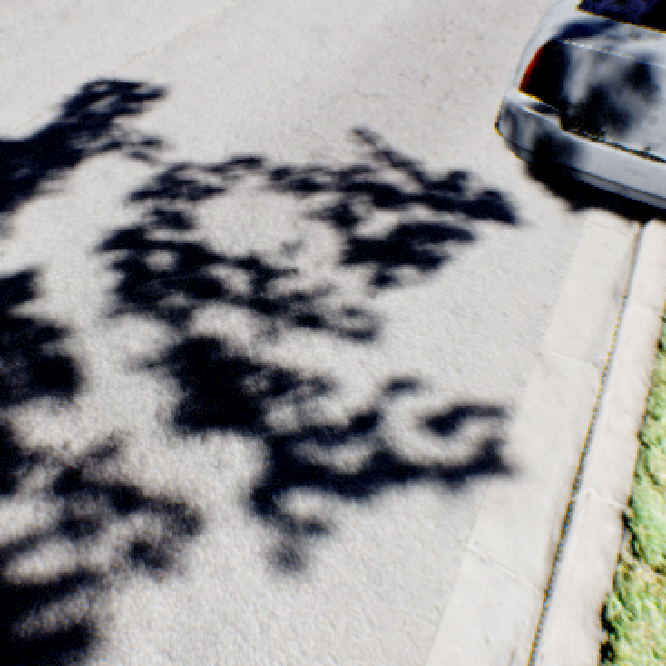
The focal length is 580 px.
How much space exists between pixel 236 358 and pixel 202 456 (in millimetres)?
589

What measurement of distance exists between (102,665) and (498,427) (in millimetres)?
2095

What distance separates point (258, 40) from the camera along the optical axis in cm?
546

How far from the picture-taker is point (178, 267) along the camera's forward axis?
3497mm

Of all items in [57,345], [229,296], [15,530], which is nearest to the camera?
[15,530]

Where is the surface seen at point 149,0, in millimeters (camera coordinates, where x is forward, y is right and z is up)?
(5763, -2000, 3653)

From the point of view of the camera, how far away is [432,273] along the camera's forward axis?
3814 mm

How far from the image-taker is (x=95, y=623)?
7.63ft

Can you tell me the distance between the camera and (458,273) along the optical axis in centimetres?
385

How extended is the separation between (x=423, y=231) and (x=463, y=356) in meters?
1.02

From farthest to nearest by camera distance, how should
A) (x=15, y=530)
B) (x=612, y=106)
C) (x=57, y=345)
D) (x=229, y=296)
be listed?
(x=612, y=106) > (x=229, y=296) > (x=57, y=345) > (x=15, y=530)

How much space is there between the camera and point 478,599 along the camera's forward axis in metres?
2.68

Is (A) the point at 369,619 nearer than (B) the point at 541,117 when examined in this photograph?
Yes

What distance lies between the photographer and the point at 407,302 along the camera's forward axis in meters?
3.63

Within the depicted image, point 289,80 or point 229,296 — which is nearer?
point 229,296

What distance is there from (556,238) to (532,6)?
13.5 ft

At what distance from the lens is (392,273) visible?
3758 mm

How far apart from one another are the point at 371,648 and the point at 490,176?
11.0 ft

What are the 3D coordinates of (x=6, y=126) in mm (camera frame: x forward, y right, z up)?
(4096, -2580, 1631)

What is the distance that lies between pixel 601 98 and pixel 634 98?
0.55 ft

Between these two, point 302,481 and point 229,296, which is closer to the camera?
point 302,481

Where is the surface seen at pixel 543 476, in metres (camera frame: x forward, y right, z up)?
(3.09, 0.97, -0.66)

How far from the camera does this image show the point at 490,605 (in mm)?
2681
